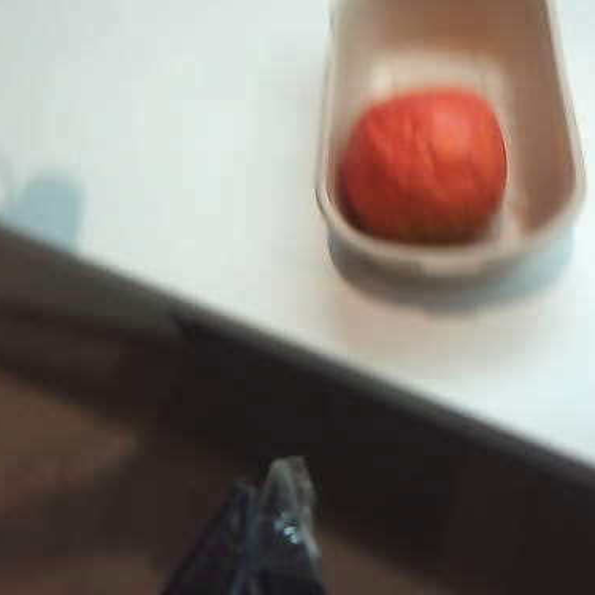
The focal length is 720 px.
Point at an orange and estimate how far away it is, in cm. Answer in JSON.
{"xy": [422, 170], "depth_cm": 29.2}
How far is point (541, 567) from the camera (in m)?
0.912
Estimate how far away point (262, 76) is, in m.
0.429
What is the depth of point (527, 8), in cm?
38.0
